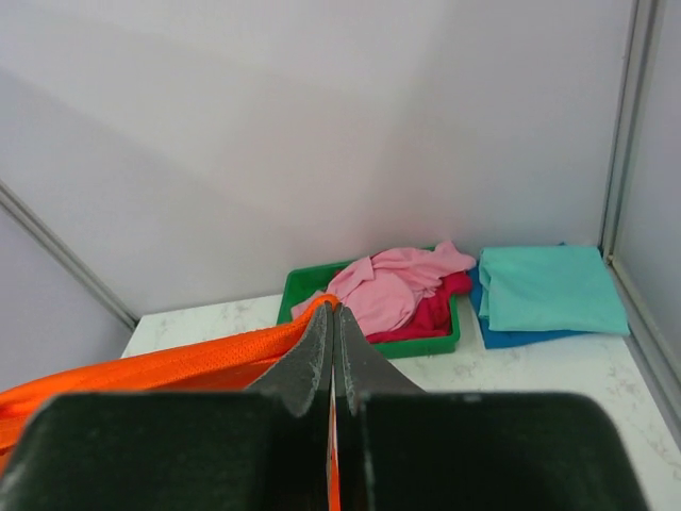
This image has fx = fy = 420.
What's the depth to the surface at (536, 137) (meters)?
0.730 meters
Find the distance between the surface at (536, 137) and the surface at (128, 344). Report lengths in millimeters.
1124 millimeters
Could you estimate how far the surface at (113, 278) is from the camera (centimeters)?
106.5 centimeters
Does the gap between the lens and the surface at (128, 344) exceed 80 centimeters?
yes
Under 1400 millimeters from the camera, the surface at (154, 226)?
yes
